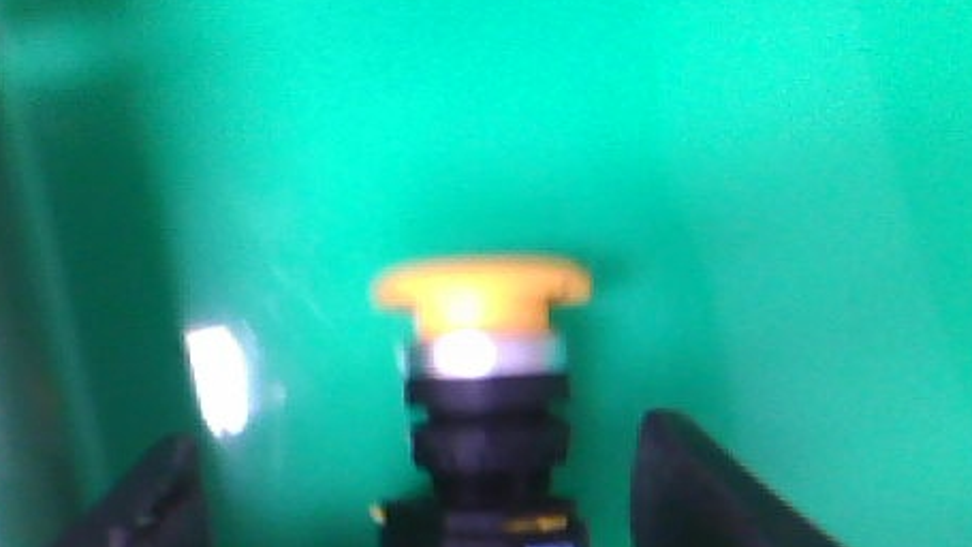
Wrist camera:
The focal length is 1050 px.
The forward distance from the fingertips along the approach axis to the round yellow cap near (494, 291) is 49 mm.
